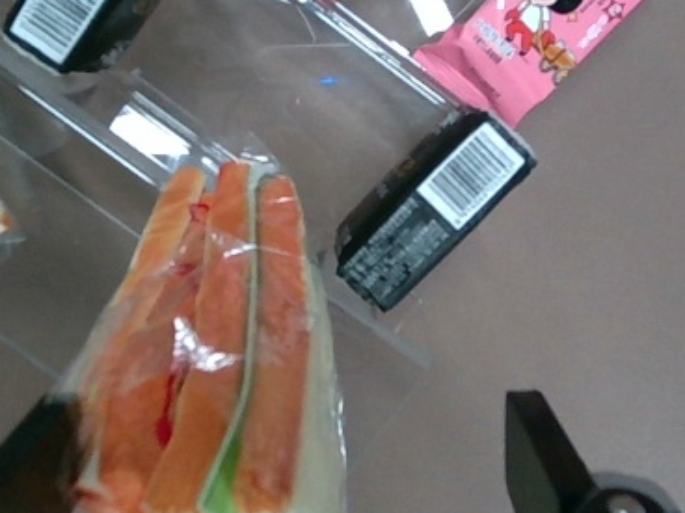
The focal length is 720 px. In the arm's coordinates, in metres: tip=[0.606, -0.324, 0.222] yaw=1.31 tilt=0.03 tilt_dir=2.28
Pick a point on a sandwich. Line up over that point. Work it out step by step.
Sandwich: pixel (218, 378)
Where the gripper would land: (301, 399)
Error right in the image: about -0.017 m
Error up in the image: about 0.007 m
Image right, in the arm's axes = (cos(yaw), sin(yaw)) = (cos(1.31), sin(1.31)) = (0.258, 0.966)
Image up, in the arm's axes = (-sin(yaw), cos(yaw)) = (-0.966, 0.258)
Move = error right * image right + error up * image up = -0.017 * (0.258, 0.966) + 0.007 * (-0.966, 0.258) = (-0.011, -0.015) m
Target = tip + move = (0.606, -0.324) + (-0.011, -0.015) = (0.595, -0.339) m
Length of the move = sqrt((-0.011)^2 + (-0.015)^2) = 0.019 m
Lined up before moving (within 0.02 m)? 0.019 < 0.02, so yes
